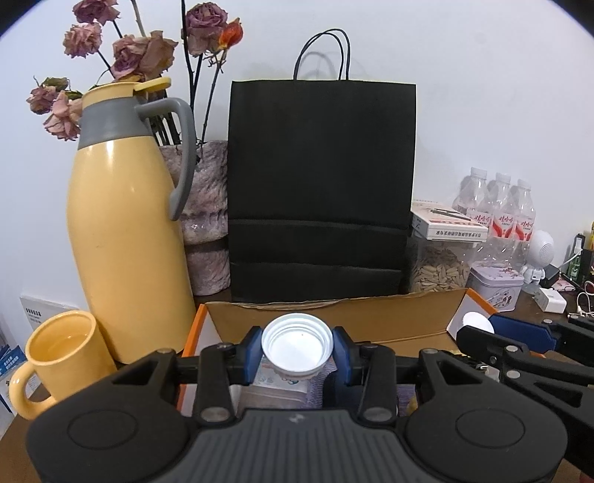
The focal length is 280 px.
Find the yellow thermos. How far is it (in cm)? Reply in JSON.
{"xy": [126, 238], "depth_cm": 23.1}
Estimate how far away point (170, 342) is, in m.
0.290
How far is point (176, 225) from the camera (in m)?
0.281
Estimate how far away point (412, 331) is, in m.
0.329
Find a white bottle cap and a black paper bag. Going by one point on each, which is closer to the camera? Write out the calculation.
White bottle cap: pixel (296, 347), depth ~ 14.4 cm
Black paper bag: pixel (319, 186), depth ~ 35.5 cm
Comparison: 14.4 < 35.5
Closer: white bottle cap
